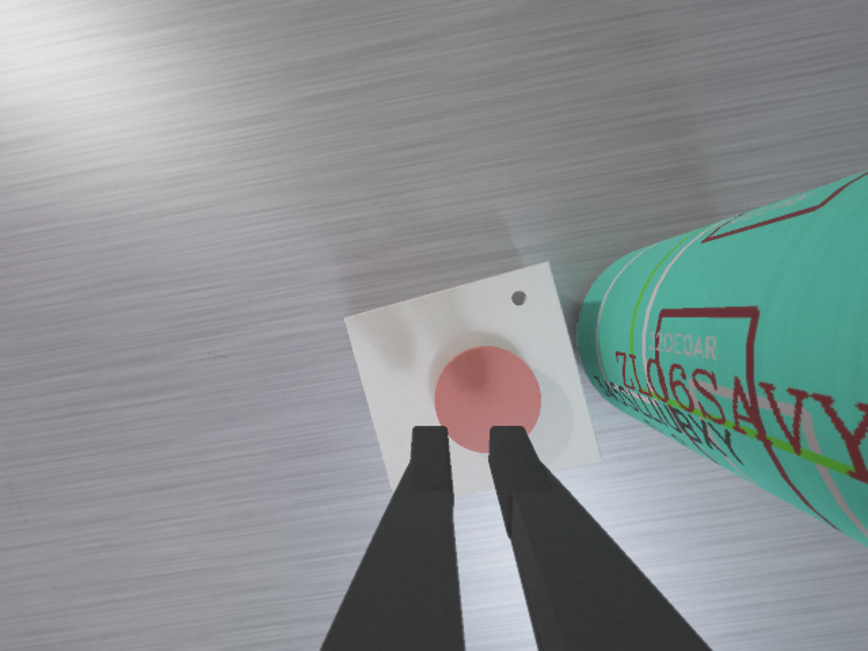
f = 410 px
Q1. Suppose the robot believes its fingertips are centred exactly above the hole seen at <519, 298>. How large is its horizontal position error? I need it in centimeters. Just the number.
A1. 4.0

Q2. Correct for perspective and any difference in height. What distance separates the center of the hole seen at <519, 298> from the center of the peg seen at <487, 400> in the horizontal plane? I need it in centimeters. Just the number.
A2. 3.1

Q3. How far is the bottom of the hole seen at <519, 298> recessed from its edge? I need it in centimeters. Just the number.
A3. 0.5

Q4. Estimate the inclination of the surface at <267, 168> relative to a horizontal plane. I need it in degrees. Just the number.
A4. 0

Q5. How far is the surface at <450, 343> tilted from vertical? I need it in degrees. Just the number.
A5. 90

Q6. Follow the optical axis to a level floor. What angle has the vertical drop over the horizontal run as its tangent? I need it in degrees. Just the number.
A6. 88

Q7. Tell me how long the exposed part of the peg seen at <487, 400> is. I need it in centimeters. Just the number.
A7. 0.6

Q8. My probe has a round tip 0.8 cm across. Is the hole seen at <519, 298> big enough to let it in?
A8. No.

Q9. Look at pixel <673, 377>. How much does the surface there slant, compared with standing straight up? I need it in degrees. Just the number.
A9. 0

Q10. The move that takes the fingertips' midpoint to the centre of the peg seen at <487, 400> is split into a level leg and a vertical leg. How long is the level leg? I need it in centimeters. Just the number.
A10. 0.9

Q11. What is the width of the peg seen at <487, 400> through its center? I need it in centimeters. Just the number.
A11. 3.1

